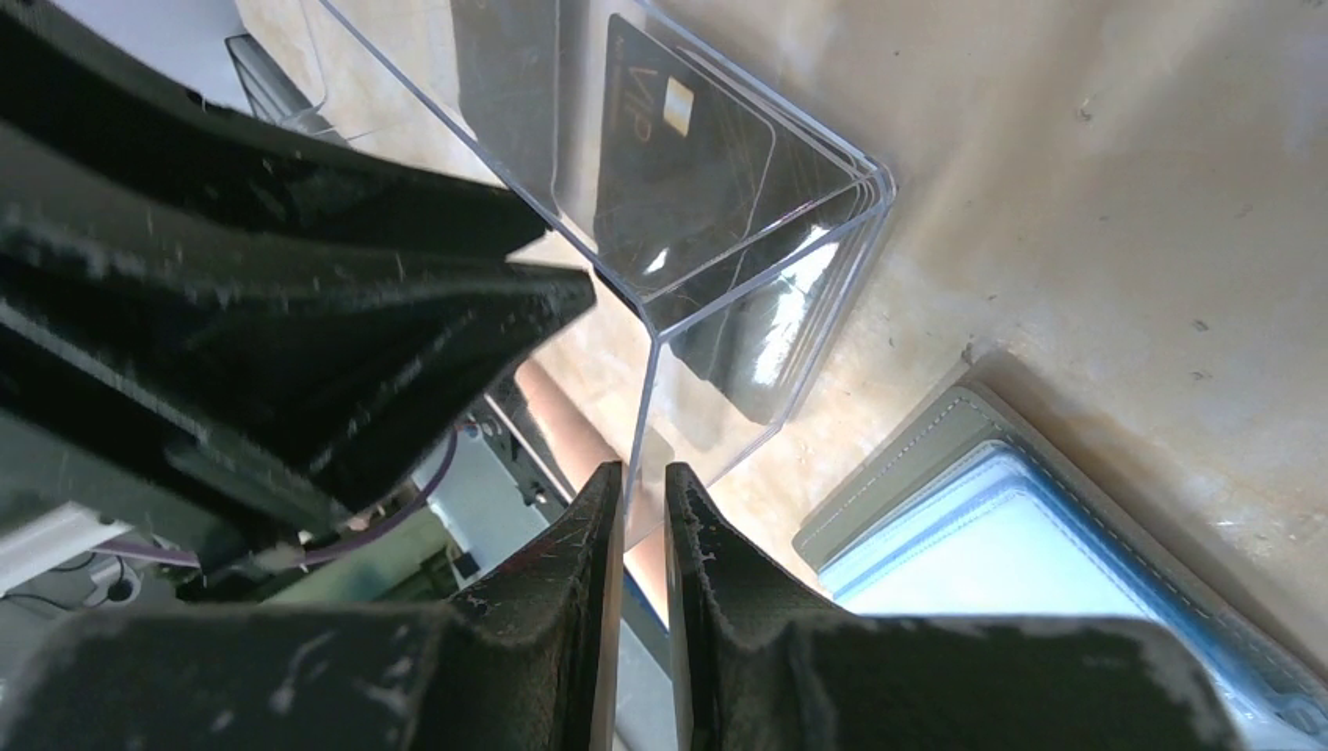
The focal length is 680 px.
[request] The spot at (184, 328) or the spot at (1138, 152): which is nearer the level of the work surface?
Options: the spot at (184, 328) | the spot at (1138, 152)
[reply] the spot at (1138, 152)
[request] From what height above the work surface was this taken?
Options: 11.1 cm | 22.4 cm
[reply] 11.1 cm
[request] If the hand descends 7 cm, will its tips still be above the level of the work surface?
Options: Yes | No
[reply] No
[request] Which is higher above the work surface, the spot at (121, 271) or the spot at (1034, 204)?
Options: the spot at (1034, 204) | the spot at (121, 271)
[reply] the spot at (121, 271)
